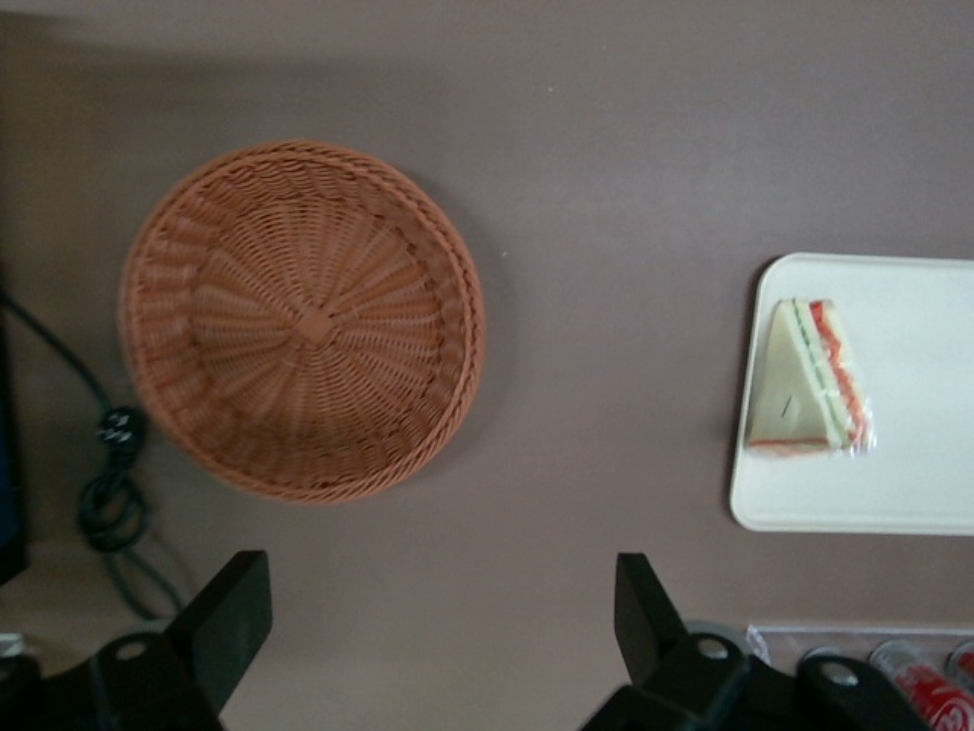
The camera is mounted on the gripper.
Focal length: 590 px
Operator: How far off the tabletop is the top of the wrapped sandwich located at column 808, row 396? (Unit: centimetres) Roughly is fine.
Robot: 9 cm
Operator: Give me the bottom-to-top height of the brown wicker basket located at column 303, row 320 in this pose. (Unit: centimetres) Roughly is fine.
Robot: 6 cm
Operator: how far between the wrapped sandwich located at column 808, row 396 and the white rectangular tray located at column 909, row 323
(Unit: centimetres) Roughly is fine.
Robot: 14 cm
